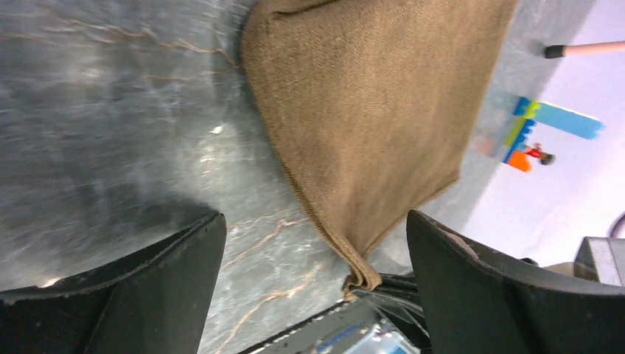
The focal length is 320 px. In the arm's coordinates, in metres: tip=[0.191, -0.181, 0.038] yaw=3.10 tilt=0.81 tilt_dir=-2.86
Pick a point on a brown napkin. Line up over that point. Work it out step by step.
Brown napkin: at (370, 69)
Where the gripper would land: (270, 187)
Offset right in the image ≈ 0.065 m
Offset up in the image ≈ 0.049 m
Image right, in the arm's axes = (cos(yaw), sin(yaw)) = (cos(3.10), sin(3.10)) = (-0.999, 0.042)
Image up, in the arm's axes = (-sin(yaw), cos(yaw)) = (-0.042, -0.999)
Move = offset right × image right + offset up × image up = 0.065 × (-0.999, 0.042) + 0.049 × (-0.042, -0.999) = (-0.067, -0.046) m
New position = tip + move = (0.191, -0.181) + (-0.067, -0.046) = (0.124, -0.227) m
Distance to move = √((-0.067)² + (-0.046)²) = 0.081 m
Lined up already (within 0.02 m)? 0.081 ≥ 0.02, so no
